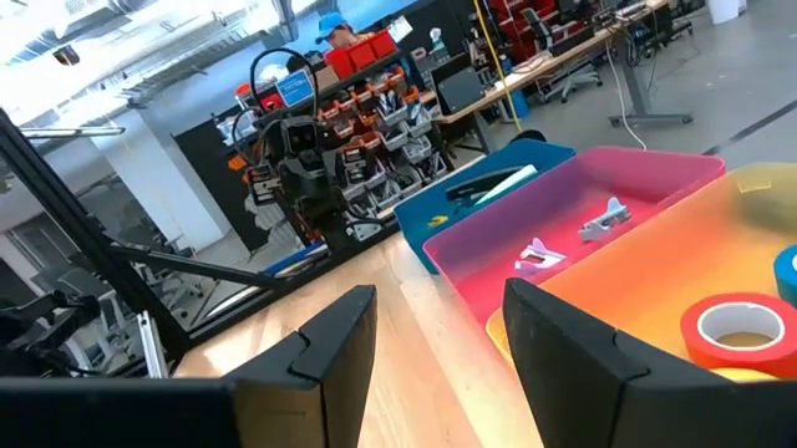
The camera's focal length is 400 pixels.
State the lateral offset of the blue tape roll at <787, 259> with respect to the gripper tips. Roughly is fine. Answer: 25cm to the right, more or less.
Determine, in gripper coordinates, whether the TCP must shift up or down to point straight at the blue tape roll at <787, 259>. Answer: The gripper should go down.
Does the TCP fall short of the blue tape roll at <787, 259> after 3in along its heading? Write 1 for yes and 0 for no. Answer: 1
